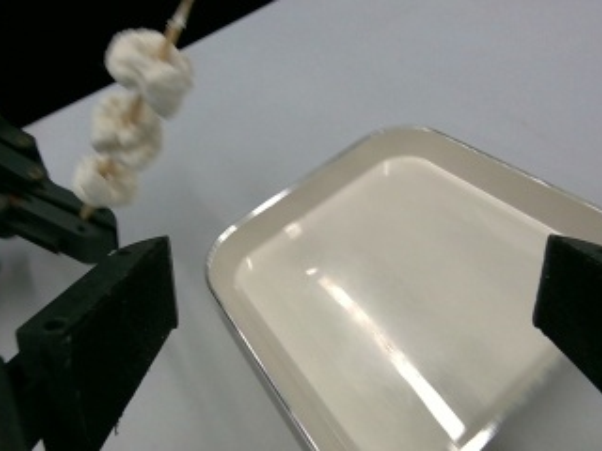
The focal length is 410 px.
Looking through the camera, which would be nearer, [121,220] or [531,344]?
[531,344]

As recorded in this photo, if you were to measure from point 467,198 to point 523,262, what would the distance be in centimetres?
4.7

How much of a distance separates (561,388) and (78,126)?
44.0 cm

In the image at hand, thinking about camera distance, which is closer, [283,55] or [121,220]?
[121,220]

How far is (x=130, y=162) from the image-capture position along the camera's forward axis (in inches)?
5.60

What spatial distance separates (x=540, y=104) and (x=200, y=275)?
0.230 meters

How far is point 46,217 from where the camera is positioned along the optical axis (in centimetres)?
17.6

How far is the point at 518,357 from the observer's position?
15.1cm

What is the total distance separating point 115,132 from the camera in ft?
0.451

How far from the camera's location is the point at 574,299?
0.268ft

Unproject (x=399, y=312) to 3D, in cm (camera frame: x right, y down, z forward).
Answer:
(4.4, 3.8, 17.8)

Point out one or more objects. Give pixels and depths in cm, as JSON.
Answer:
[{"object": "tray", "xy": [230, 245], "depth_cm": 21.9}, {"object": "skewer", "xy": [130, 113], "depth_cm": 13.5}]

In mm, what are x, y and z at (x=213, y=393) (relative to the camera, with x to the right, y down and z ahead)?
(-38, 74, 181)

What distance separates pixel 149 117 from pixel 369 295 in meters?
0.118

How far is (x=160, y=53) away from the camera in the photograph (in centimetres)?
12.4

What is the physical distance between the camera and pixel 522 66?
0.277 metres

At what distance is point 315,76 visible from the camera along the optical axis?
1.153ft
